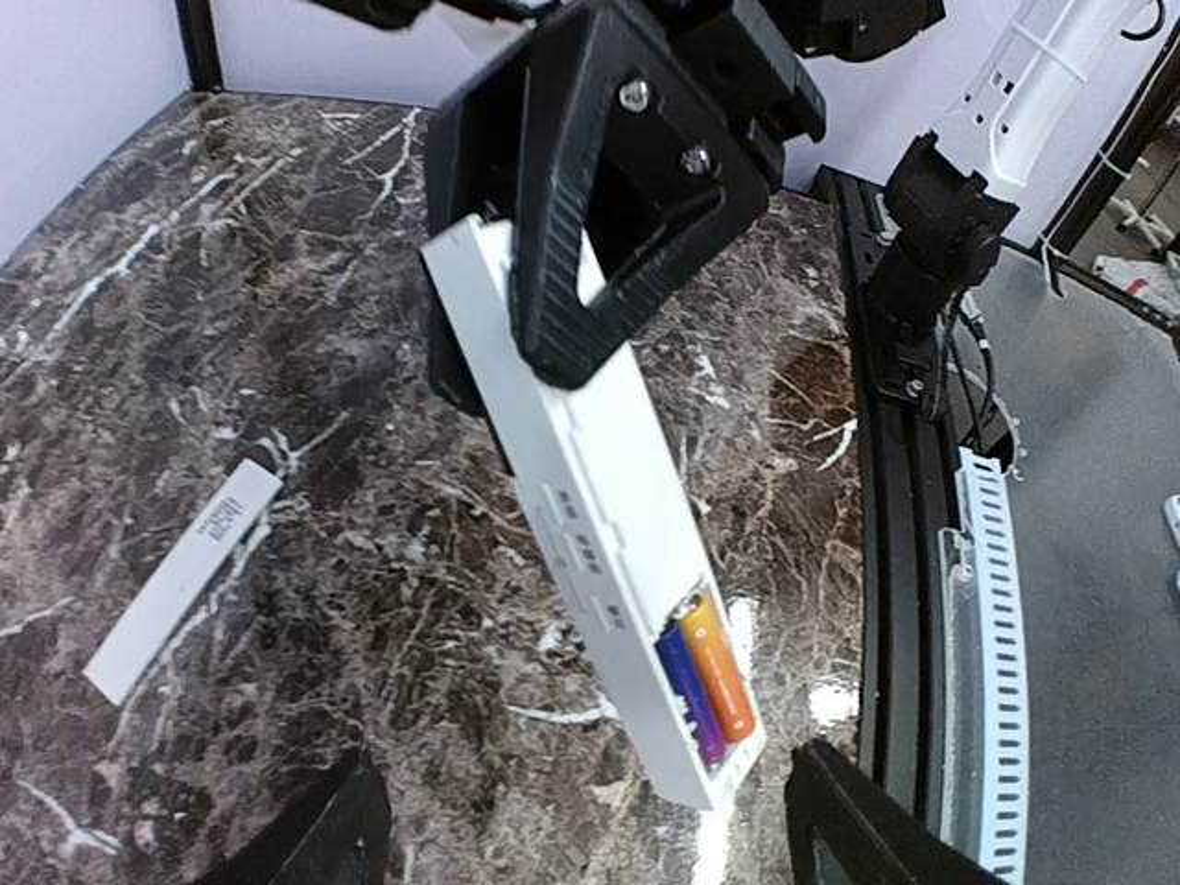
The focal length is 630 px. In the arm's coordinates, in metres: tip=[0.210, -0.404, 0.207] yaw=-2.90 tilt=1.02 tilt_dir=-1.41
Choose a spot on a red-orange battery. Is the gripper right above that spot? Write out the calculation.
Red-orange battery: at (714, 662)
Going straight down, the gripper lands at: (528, 809)
Error right in the image ≈ 0.036 m
Error up in the image ≈ 0.030 m
Image right, in the arm's axes = (cos(yaw), sin(yaw)) = (cos(-2.90), sin(-2.90)) = (-0.971, -0.239)
Image up, in the arm's axes = (-sin(yaw), cos(yaw)) = (0.239, -0.971)
Move = error right × image right + error up × image up = 0.036 × (-0.971, -0.239) + 0.030 × (0.239, -0.971) = (-0.028, -0.038) m
Goal = tip + move = (0.210, -0.404) + (-0.028, -0.038) = (0.182, -0.442) m
Length of the move = √((-0.028)² + (-0.038)²) = 0.047 m
Lined up (within 0.02 m)? 0.047 ≥ 0.02, so no
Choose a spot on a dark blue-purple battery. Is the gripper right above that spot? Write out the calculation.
Dark blue-purple battery: at (673, 653)
Going straight down, the gripper lands at: (528, 809)
Error right in the image ≈ 0.023 m
Error up in the image ≈ 0.029 m
Image right, in the arm's axes = (cos(yaw), sin(yaw)) = (cos(-2.90), sin(-2.90)) = (-0.971, -0.239)
Image up, in the arm's axes = (-sin(yaw), cos(yaw)) = (0.239, -0.971)
Move = error right × image right + error up × image up = 0.023 × (-0.971, -0.239) + 0.029 × (0.239, -0.971) = (-0.015, -0.034) m
Goal = tip + move = (0.210, -0.404) + (-0.015, -0.034) = (0.195, -0.438) m
Length of the move = √((-0.015)² + (-0.034)²) = 0.037 m
Lined up (within 0.02 m)? 0.037 ≥ 0.02, so no
